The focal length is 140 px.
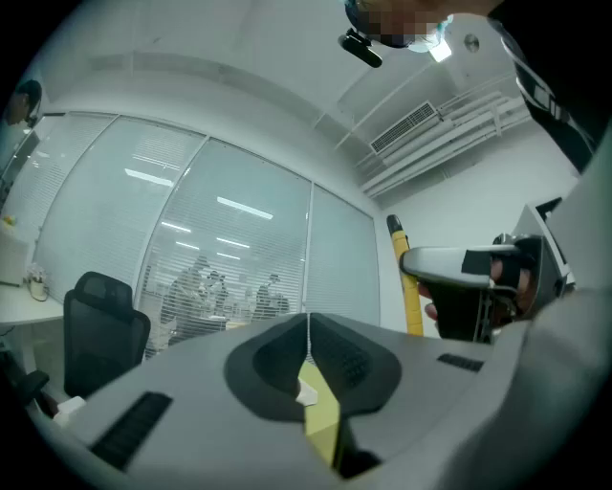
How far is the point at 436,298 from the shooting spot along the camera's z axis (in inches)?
4.22

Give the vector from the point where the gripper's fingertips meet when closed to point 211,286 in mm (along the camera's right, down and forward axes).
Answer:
(-578, 201, 644)

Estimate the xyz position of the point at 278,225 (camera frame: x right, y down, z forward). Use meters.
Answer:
(-0.222, -0.148, 1.107)

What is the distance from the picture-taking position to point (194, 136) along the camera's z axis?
2.797ft

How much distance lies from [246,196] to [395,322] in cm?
198.1

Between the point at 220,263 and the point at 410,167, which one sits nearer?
the point at 220,263

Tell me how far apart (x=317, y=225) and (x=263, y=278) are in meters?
0.684

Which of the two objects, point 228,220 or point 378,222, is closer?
point 228,220

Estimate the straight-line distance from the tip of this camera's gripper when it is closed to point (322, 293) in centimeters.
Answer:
111.3

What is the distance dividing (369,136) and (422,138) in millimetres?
778

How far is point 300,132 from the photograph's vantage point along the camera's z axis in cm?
159.4

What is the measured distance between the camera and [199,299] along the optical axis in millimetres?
698

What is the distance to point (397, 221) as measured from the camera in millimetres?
145

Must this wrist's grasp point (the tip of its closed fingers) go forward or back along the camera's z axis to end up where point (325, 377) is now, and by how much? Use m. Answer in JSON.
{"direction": "back", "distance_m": 0.028}

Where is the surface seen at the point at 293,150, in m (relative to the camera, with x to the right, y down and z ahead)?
(-0.155, -1.031, 1.422)

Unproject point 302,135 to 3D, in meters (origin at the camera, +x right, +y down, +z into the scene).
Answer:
(-0.058, -1.404, 1.600)

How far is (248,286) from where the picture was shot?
87.1 centimetres

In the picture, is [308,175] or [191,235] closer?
[191,235]

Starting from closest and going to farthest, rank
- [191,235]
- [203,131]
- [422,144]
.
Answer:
[191,235]
[203,131]
[422,144]

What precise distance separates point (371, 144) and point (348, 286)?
5.584 ft

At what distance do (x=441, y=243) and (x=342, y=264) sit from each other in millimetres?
1209

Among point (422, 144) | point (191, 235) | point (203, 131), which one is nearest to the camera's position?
point (191, 235)

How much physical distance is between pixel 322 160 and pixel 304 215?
92.6 cm

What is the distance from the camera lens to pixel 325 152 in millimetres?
1762

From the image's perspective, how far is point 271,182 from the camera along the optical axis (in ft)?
3.839

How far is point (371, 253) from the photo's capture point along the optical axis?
67.35 inches

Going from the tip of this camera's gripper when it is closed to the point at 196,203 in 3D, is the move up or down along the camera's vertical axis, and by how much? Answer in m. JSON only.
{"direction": "up", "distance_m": 0.326}
